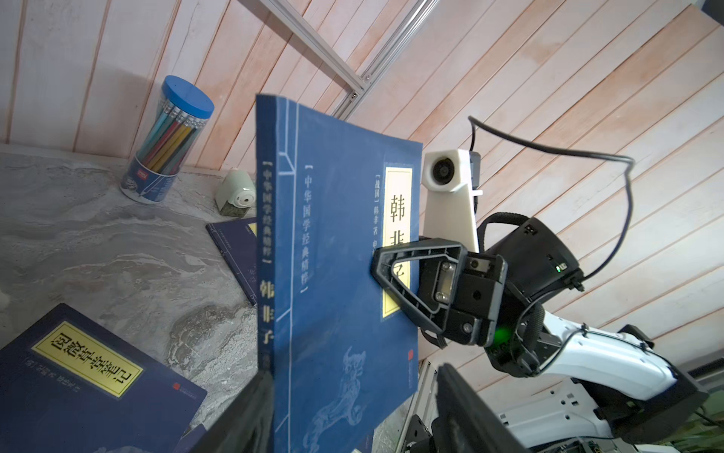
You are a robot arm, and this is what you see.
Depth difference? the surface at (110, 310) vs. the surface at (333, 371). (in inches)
8.0 inches
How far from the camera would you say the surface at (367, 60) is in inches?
28.7 inches
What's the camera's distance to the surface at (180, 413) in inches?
11.5 inches
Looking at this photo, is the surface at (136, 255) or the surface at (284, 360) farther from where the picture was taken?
the surface at (136, 255)
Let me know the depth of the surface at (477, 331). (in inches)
7.0 inches
